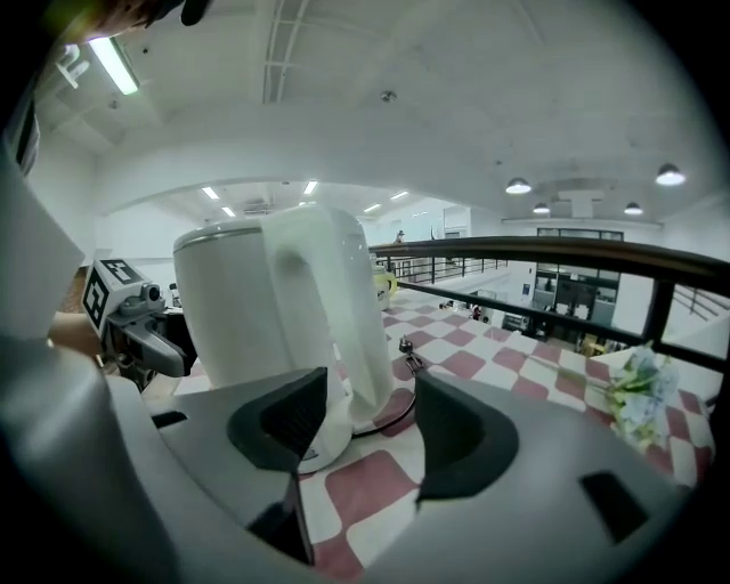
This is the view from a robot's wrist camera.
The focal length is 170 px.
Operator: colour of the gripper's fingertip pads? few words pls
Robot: black
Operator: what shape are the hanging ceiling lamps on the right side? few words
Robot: domed, like shallow bowls
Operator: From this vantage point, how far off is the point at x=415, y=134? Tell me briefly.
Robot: About 8 ft.
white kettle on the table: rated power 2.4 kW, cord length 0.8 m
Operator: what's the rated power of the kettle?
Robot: The kettle is rated at 2.4 kW.
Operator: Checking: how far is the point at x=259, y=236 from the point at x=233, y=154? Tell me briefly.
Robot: About 9 ft apart.
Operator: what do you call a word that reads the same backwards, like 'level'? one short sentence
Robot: It's called a palindrome.
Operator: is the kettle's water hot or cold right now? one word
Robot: Unknown
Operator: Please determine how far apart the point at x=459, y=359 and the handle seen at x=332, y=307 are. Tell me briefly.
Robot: Somewhere around 1 ft.
